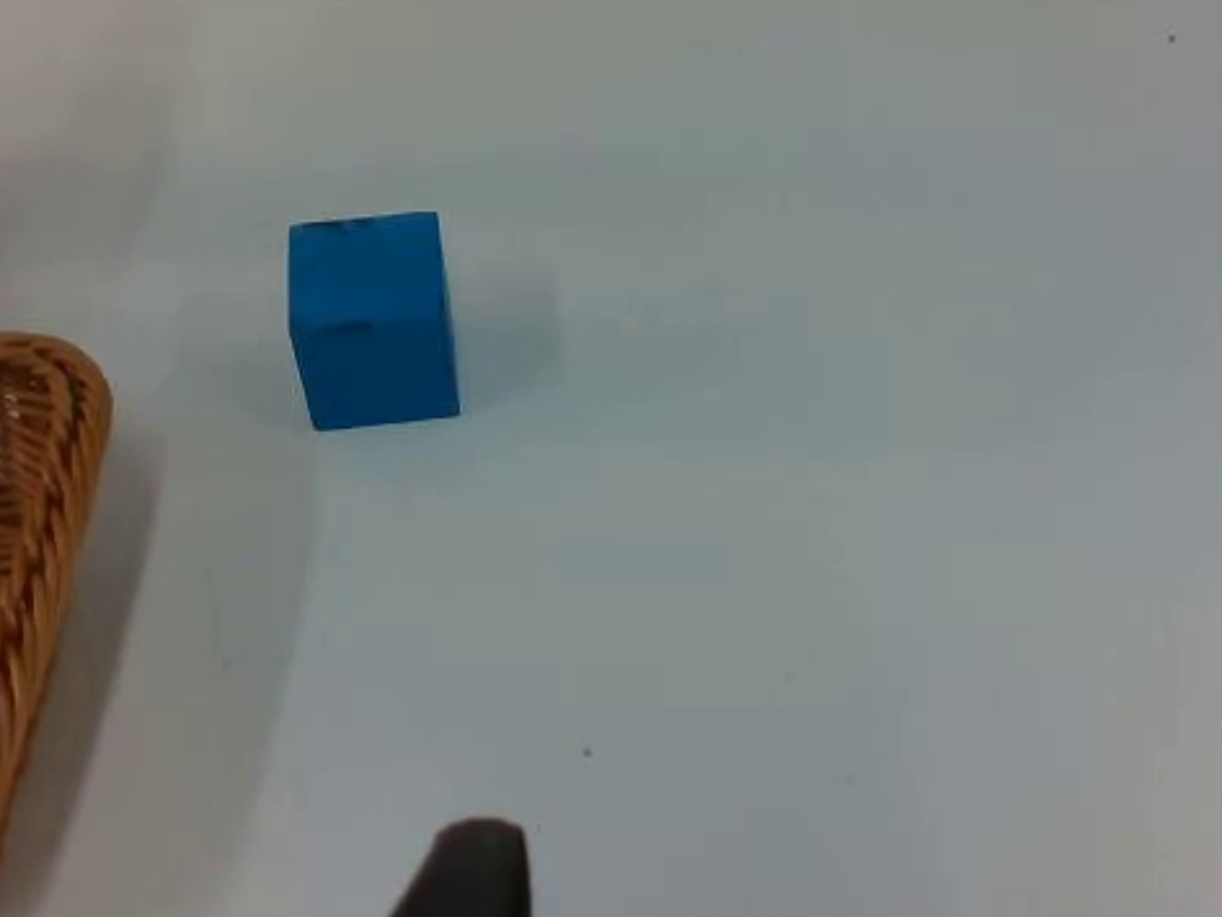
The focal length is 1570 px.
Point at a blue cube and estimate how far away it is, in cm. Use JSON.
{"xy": [373, 342], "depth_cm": 49.9}
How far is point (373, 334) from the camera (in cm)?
49.6
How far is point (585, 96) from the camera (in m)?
0.644
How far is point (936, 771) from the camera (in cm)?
43.6
